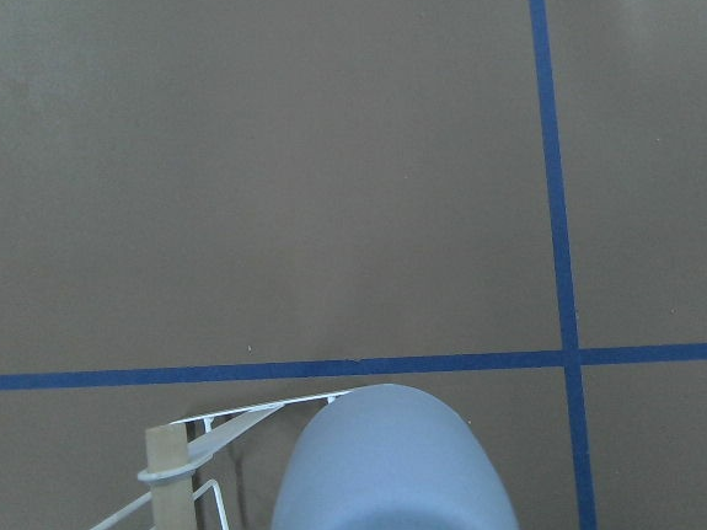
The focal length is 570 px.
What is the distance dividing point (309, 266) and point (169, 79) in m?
0.167

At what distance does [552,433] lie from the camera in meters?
0.350

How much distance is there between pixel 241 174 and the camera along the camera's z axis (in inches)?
15.25

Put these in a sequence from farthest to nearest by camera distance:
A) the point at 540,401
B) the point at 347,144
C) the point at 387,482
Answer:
1. the point at 347,144
2. the point at 540,401
3. the point at 387,482

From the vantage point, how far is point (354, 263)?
37.3 cm

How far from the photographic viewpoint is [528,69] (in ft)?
1.240

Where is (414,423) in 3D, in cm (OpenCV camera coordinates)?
(1.8, 4.7, 17.1)

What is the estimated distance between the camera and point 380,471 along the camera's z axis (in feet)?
0.486

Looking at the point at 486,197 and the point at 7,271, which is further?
the point at 7,271

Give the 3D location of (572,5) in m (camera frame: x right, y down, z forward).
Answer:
(0.147, -0.174, 0.380)

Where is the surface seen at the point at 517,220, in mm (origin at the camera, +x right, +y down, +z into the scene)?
(105, -29, 367)

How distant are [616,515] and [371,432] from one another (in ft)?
0.838

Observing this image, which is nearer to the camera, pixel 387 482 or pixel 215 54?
pixel 387 482

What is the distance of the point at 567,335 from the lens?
0.356m

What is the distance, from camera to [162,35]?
0.404m

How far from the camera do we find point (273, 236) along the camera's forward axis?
1.248ft

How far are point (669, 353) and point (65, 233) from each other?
1.319 feet

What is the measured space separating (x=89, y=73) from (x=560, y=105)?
328 millimetres

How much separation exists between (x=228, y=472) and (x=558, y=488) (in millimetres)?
205

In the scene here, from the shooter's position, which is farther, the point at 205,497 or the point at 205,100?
the point at 205,100

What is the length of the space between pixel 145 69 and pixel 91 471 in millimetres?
276

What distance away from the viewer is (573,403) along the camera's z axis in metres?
0.351

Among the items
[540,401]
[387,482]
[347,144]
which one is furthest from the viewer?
[347,144]
